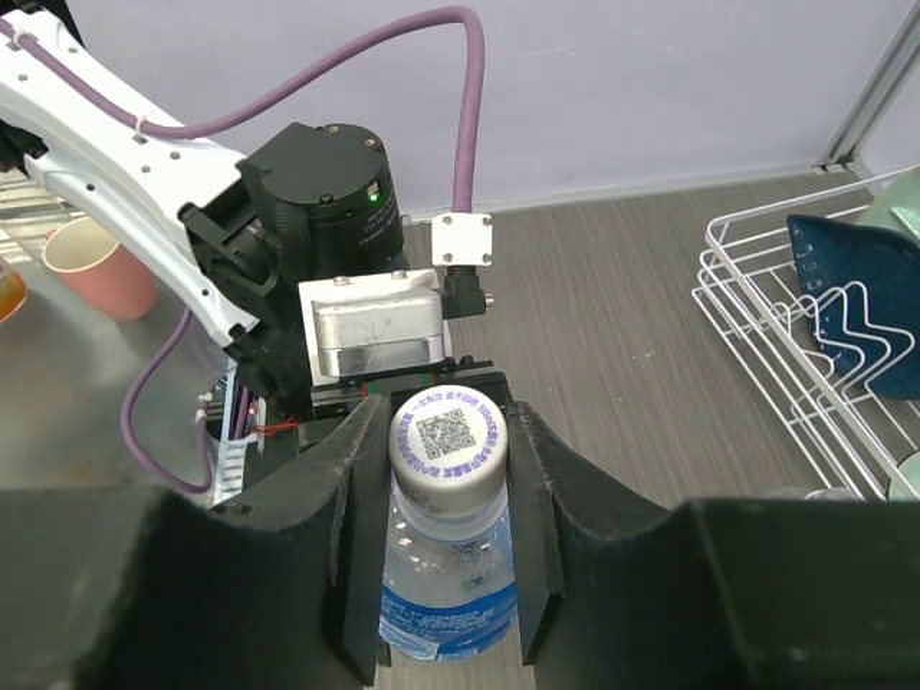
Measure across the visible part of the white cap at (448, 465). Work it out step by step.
Real size ≈ 3.2 cm
Endpoints: (448, 385), (448, 521)
Size in pixels = 521 - 385 = 136 px
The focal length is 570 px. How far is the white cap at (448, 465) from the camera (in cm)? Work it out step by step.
Distance = focal length × real size / size in pixels = 570 × 3.2 / 136 = 13.4 cm
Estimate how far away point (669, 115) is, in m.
0.736
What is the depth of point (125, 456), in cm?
57.0
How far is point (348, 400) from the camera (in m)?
0.226
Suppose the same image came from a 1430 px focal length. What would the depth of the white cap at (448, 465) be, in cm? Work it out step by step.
Distance = focal length × real size / size in pixels = 1430 × 3.2 / 136 = 33.6 cm
